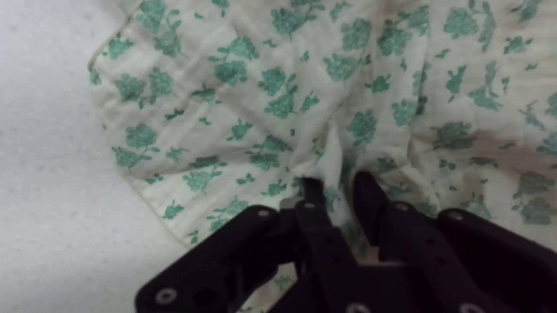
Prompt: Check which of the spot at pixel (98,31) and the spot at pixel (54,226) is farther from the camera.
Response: the spot at pixel (54,226)

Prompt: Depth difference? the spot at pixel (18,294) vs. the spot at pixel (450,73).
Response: 2.5 inches

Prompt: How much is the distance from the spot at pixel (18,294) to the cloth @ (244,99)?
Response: 7.8 inches

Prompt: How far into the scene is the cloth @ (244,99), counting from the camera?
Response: 6.1 inches

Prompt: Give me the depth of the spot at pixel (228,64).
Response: 5.8 inches

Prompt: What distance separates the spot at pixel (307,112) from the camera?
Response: 5.9 inches

